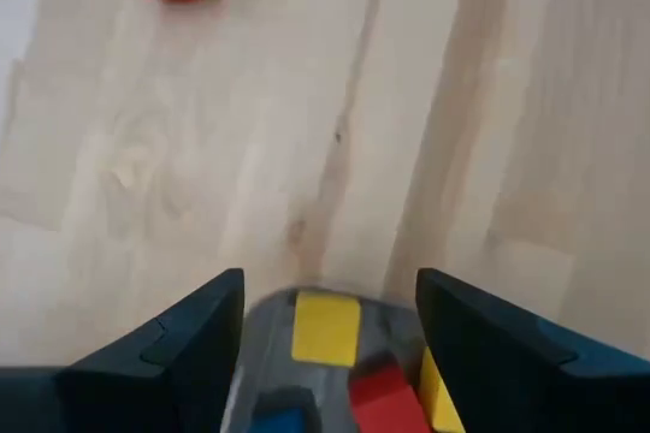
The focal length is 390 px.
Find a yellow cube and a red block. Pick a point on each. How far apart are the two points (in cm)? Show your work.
Yellow cube: at (326, 324), depth: about 18.2 cm
Red block: at (388, 413), depth: about 17.9 cm
Difference in the image plane: about 5.0 cm
Depth difference = 18.2 - 17.9 = 0.3 cm
Total distance = sqrt(difference in the image plane^2 + depth difference^2) = sqrt(5.0^2 + 0.3^2) = 5.0 cm
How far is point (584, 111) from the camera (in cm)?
20.8
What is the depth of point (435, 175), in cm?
21.3
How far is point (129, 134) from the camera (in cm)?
22.3
